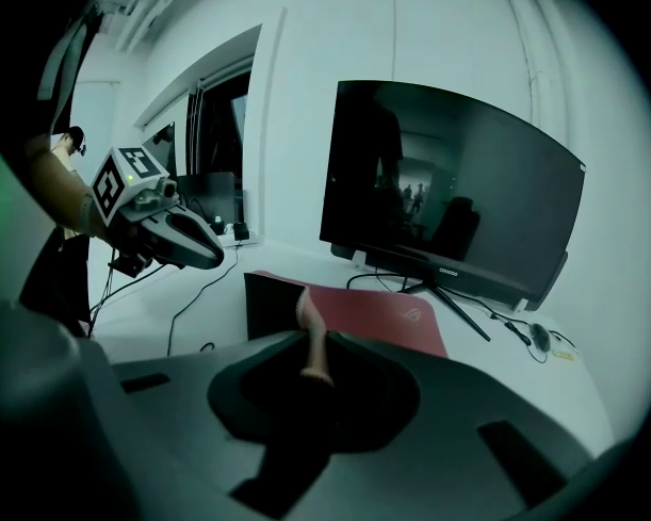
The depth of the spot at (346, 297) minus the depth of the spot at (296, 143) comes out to -14.1 cm.
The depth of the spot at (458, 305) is 35.9 cm.
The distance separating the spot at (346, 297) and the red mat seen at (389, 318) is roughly 10.2 cm.
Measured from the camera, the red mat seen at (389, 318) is 31.7 cm away.
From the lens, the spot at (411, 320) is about 31.2 cm away.
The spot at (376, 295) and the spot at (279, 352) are 32.2 cm apart.
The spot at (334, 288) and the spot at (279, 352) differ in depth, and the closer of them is the spot at (279, 352).
